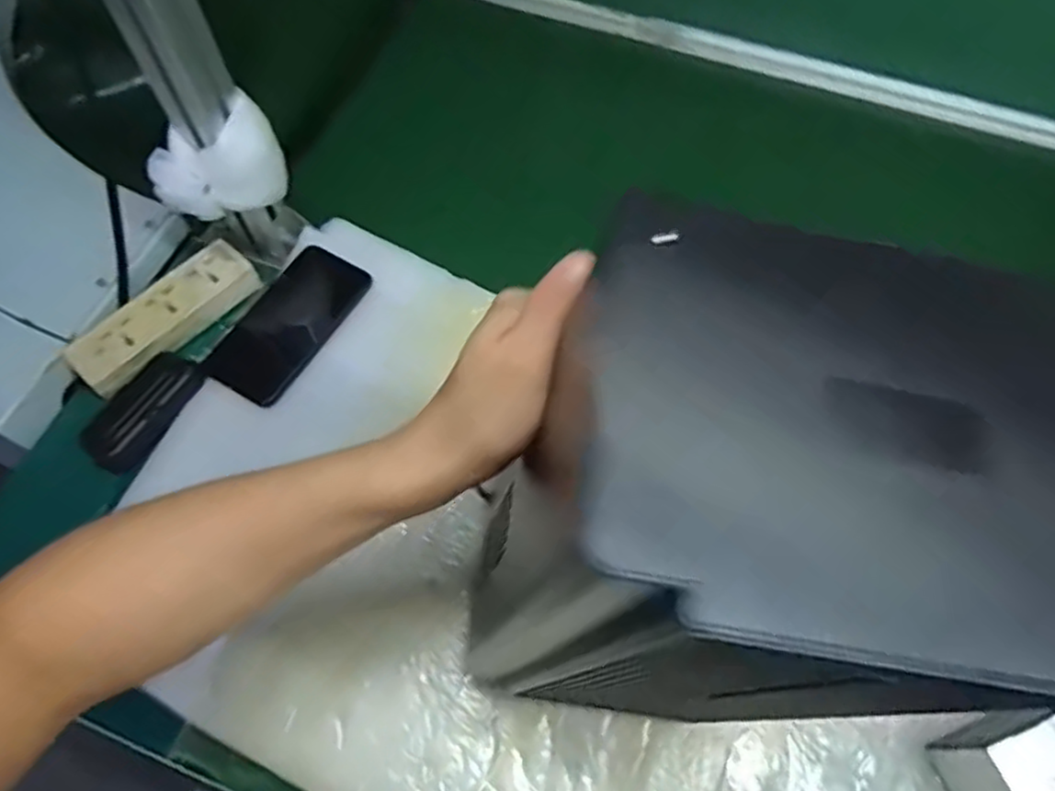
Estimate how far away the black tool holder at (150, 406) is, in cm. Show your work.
Endpoints: (187, 359), (97, 465)
True span ≈ 11.9 cm
Apparent span = sqrt((187 - 97)^2 + (465 - 359)^2) = 139 px
Focal length ≈ 720 px
Distance from the camera = focal length * true span / apparent span = 720 * 11.9 / 139 = 61.6 cm
